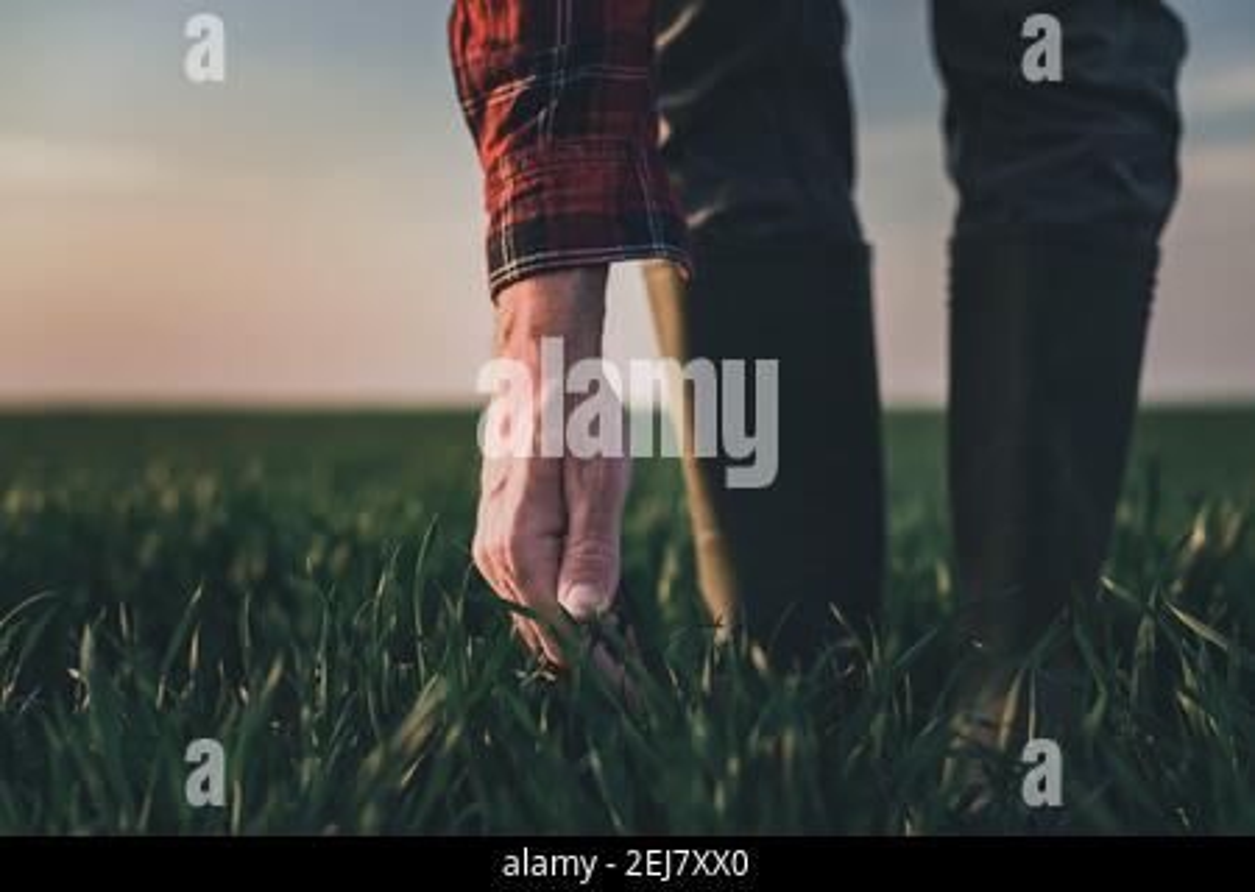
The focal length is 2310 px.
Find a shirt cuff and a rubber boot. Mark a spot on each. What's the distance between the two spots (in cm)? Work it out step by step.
Shirt cuff: pixel (578, 210), depth ≈ 129.4 cm
Rubber boot: pixel (1038, 450), depth ≈ 157.6 cm
Difference in the image plane ≈ 33.6 cm
Depth difference = 157.6 - 129.4 = 28.2 cm
Total distance = √(difference in the image plane² + depth difference²) = √(33.6² + 28.2²) = 43.9 cm
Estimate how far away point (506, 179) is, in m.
1.324
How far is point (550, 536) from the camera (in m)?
1.278
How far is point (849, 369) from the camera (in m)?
1.660
